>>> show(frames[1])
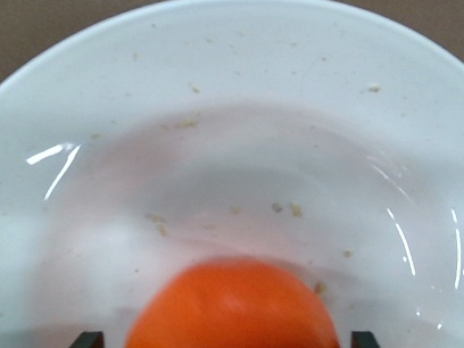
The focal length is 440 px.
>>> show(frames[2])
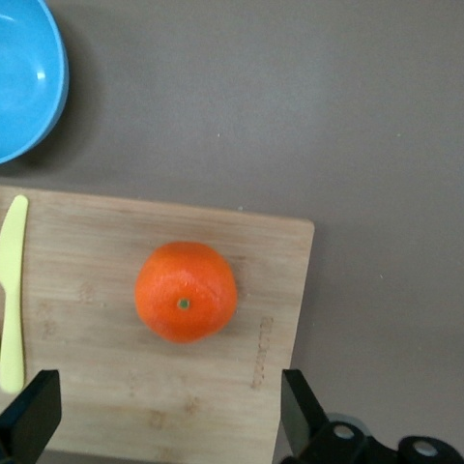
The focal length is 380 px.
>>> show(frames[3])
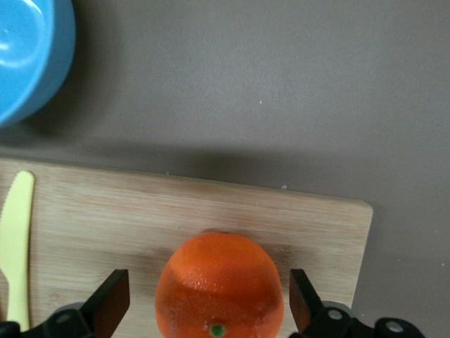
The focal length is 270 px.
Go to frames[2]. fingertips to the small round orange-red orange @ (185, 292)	92 mm
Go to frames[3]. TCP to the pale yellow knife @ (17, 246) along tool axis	24 mm
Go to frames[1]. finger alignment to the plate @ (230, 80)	right 2 mm, up 95 mm
